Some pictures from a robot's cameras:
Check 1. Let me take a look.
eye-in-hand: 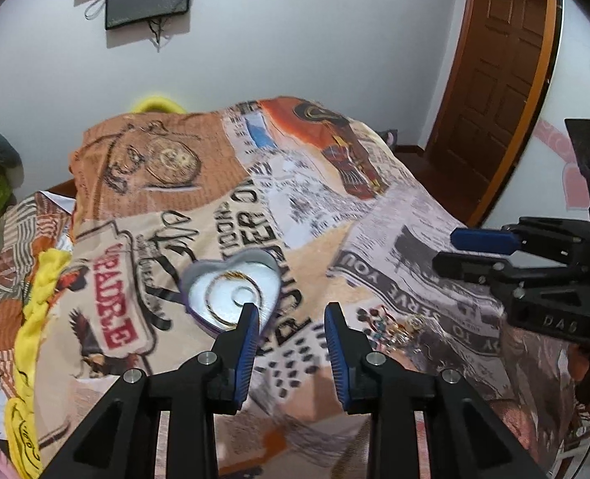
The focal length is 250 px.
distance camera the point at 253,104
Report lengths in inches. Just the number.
27.6
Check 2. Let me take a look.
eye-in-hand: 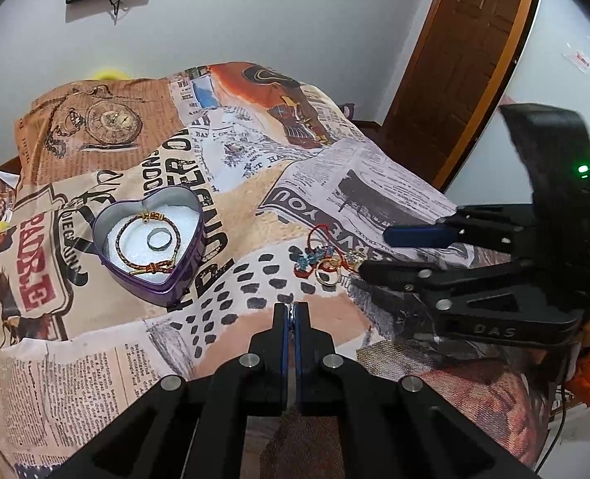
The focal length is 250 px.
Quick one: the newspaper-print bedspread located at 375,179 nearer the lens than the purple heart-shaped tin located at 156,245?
No
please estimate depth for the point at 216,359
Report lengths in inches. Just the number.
5.0
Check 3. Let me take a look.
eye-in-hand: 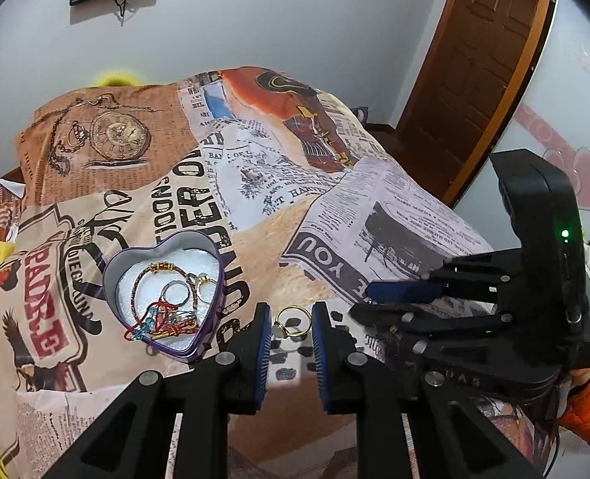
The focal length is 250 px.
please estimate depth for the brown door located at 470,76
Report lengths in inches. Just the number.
46.5
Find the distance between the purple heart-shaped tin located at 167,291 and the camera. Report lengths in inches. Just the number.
6.8
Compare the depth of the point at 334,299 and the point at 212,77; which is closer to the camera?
point at 334,299
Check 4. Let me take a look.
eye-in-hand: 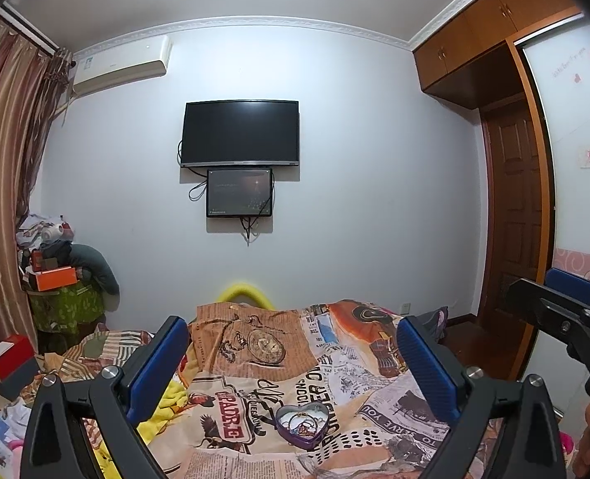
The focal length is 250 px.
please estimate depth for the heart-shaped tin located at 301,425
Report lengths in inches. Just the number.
14.4
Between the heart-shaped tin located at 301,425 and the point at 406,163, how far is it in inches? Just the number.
71.1
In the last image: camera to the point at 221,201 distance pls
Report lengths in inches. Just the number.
57.2
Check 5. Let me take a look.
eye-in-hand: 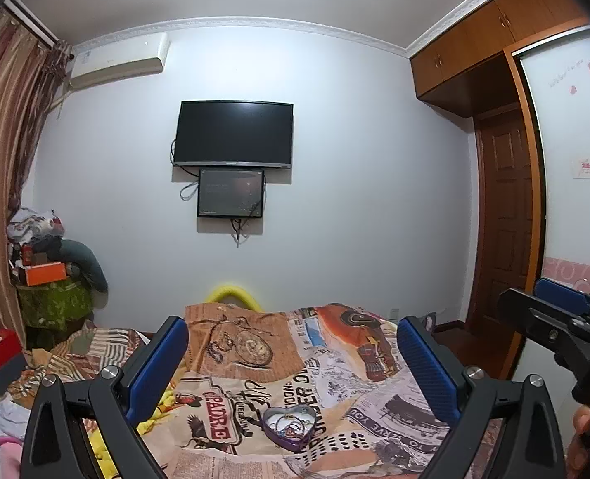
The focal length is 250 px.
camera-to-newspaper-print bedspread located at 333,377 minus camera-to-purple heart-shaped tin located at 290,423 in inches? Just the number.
7.1
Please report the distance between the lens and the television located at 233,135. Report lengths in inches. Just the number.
56.1
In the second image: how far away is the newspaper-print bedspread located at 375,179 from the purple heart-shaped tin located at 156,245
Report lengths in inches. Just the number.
10.7
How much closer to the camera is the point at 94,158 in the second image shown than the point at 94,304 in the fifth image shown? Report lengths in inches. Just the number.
41.2
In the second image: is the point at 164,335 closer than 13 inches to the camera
Yes
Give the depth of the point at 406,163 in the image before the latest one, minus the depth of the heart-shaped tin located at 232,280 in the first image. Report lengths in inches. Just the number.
57.4
